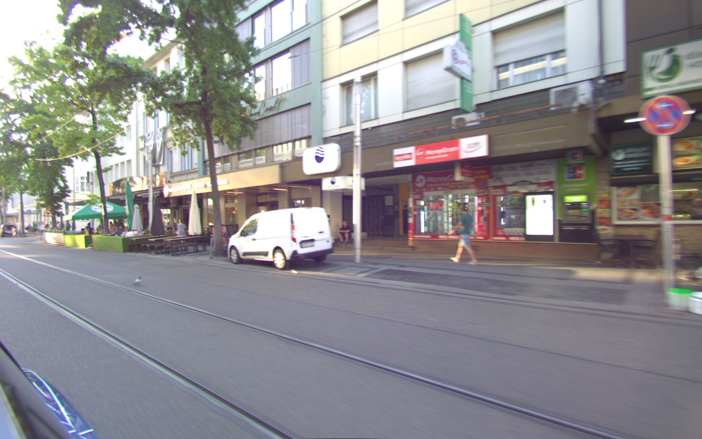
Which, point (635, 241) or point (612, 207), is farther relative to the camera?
point (612, 207)

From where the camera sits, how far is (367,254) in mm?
13497

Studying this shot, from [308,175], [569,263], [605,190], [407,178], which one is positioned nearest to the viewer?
[569,263]

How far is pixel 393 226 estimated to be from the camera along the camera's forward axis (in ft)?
59.1

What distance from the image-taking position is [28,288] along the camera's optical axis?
8837 mm

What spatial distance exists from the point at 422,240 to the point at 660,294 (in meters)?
8.12

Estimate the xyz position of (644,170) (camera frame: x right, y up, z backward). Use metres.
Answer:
(7.78, 1.20, -9.49)

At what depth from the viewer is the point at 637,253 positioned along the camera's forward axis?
8.99 m

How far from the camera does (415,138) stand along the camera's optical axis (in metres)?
11.3

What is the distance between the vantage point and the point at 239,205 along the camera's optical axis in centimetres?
2185

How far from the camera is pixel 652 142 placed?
29.5 ft

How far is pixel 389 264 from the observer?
1085 centimetres

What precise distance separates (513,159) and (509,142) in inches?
87.0

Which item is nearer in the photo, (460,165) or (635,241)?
(635,241)

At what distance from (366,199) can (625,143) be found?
1156 centimetres

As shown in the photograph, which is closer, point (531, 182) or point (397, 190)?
point (531, 182)

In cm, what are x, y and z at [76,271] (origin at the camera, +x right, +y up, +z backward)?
(-873, -168, -1182)

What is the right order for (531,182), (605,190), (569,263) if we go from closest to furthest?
(569,263) → (605,190) → (531,182)

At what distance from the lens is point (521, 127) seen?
30.4 ft

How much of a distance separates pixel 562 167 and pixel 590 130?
274cm

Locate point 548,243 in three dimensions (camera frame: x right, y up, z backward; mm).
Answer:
(6163, -756, -11069)

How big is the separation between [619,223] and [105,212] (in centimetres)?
2796

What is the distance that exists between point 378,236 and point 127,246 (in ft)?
45.0
